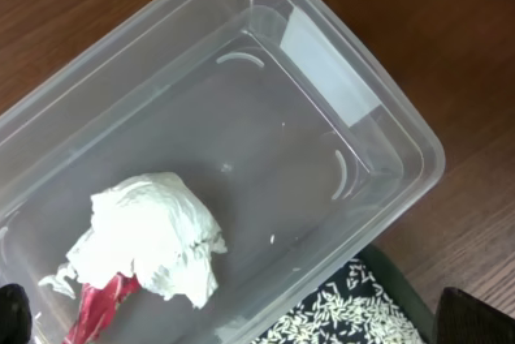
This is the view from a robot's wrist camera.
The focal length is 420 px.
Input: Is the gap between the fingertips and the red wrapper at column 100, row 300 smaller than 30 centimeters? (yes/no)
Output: Yes
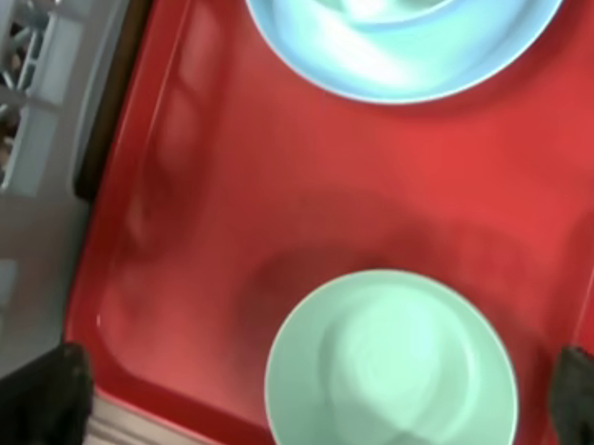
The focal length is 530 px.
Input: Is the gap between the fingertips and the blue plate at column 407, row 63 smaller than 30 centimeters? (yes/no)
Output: Yes
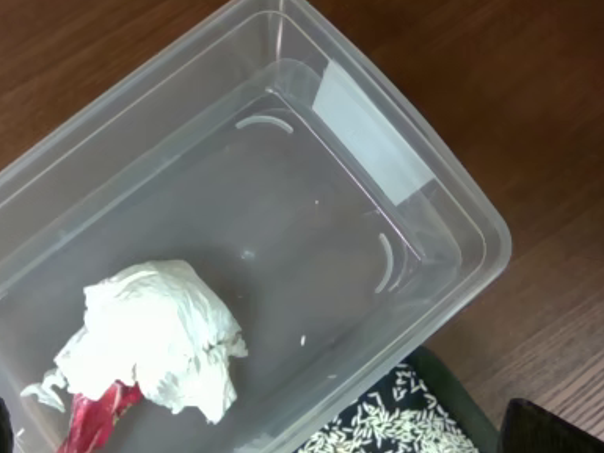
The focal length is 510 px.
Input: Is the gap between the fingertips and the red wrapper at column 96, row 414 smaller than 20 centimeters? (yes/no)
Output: No
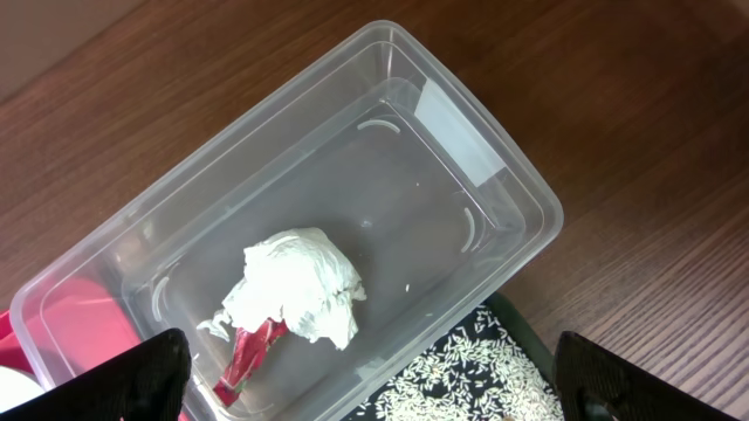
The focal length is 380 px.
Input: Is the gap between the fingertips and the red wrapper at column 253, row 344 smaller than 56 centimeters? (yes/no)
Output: Yes
